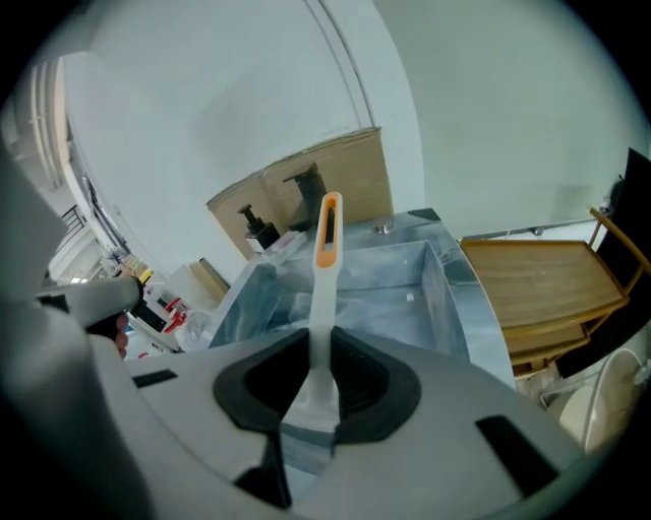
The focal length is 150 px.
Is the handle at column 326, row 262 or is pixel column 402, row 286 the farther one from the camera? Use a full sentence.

Of the handle at column 326, row 262 and pixel column 402, row 286, the camera is farther from pixel column 402, row 286.

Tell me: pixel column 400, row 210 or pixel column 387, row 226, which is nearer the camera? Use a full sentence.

The nearer to the camera, of pixel column 400, row 210 and pixel column 387, row 226, is pixel column 387, row 226.

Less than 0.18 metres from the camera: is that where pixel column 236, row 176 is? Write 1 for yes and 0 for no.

0

